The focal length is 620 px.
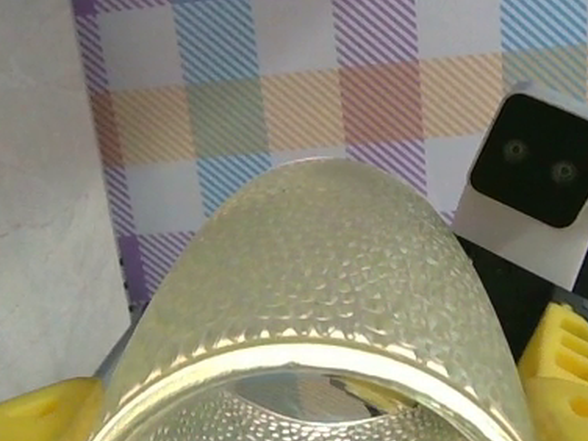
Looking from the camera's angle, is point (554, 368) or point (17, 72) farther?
point (17, 72)

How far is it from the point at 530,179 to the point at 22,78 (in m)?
0.432

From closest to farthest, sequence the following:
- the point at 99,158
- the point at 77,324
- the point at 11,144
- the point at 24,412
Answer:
the point at 24,412 < the point at 11,144 < the point at 77,324 < the point at 99,158

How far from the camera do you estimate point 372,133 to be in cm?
68.8

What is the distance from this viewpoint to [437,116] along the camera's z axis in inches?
26.48

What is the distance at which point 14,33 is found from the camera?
1.616 feet

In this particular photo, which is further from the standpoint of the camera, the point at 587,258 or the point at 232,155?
the point at 232,155

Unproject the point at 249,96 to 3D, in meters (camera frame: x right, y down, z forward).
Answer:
(-0.050, -0.141, 0.689)

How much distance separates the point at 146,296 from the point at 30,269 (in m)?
0.287

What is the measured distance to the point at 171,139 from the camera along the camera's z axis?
0.715 meters

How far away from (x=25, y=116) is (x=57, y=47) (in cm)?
9.1

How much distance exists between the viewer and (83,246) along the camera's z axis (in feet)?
1.954

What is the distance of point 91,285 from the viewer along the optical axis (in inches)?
23.89

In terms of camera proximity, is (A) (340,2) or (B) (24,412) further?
(A) (340,2)

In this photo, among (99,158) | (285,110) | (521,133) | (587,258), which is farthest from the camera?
(285,110)

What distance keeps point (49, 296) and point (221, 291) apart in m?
0.492

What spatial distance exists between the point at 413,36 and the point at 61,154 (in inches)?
14.87

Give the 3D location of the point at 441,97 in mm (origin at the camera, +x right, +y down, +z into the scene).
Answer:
(163, -135, 665)

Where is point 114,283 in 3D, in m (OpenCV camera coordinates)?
(-0.190, 0.067, 0.660)

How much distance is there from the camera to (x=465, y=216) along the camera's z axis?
0.236 m

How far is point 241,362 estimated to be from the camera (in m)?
0.066

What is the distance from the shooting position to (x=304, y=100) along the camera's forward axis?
68.5 cm

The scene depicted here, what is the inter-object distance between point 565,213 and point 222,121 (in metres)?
0.527
